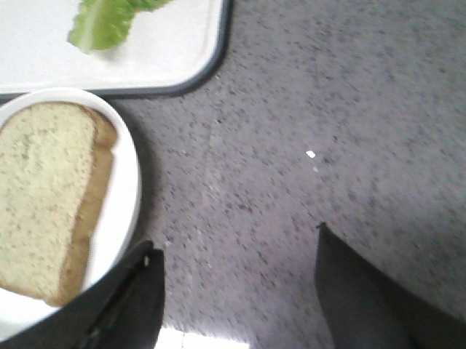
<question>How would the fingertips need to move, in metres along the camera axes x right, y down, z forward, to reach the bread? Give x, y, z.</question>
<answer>(-0.128, -0.037, 0.145)</answer>
